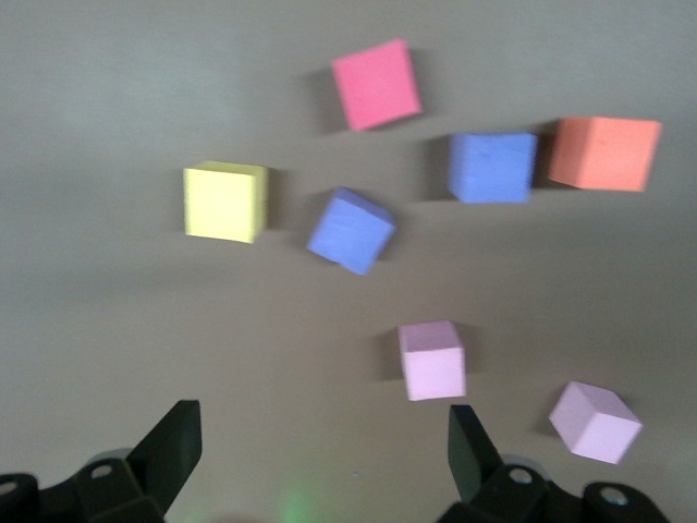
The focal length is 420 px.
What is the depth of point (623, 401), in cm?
54.2
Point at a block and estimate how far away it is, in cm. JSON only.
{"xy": [596, 425], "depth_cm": 48.2}
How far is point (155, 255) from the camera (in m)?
0.468
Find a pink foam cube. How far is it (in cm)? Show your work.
Position in the image: (431, 348)
Opposite edges: (429, 323), (437, 397)
Size in the image = √((437 − 429)² + (397 − 323)²) = 74 px
Actual size ≈ 8.2 cm
Depth = focal length × actual size ÷ size in the image = 420 × 8.2 ÷ 74 = 46.5 cm
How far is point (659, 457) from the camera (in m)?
0.576
